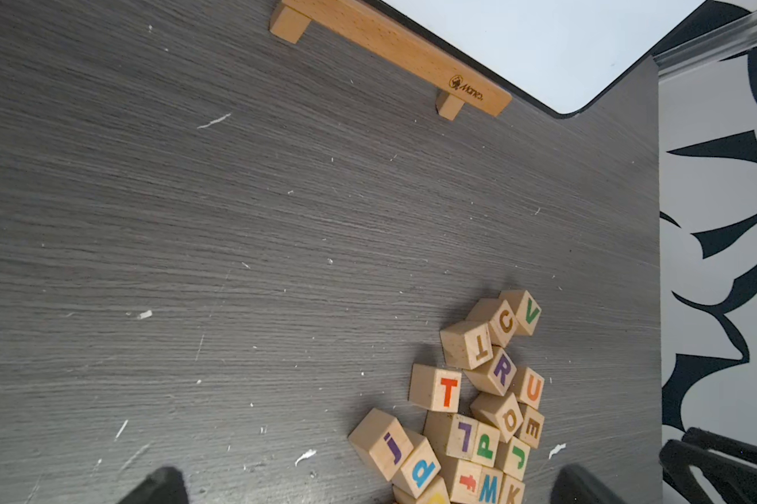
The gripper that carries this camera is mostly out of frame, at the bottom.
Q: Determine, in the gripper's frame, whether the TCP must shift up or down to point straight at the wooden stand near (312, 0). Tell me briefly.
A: It's up.
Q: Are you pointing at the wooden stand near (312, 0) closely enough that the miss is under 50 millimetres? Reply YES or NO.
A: NO
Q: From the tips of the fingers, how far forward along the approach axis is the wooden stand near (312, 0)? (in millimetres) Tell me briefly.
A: 206 millimetres forward.
